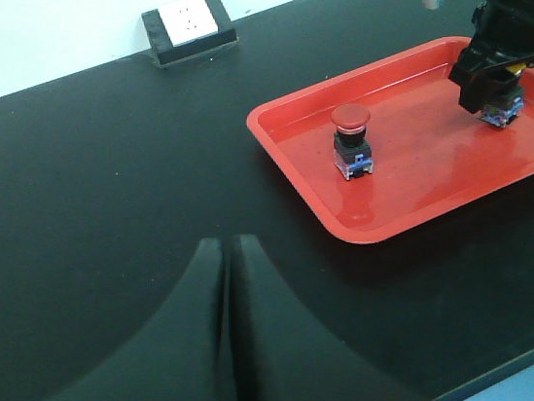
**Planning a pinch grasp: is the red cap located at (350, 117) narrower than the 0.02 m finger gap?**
No

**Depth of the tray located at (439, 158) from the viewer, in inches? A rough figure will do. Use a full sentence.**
Along the camera's viewing axis, the tray located at (439, 158) is 20 in out.

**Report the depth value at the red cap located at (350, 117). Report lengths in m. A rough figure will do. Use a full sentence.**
Relative to the camera, the red cap located at (350, 117) sits at a depth of 0.48 m.

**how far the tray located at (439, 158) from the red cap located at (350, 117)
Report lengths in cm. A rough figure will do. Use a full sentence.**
The Euclidean distance from the tray located at (439, 158) to the red cap located at (350, 117) measures 12 cm.

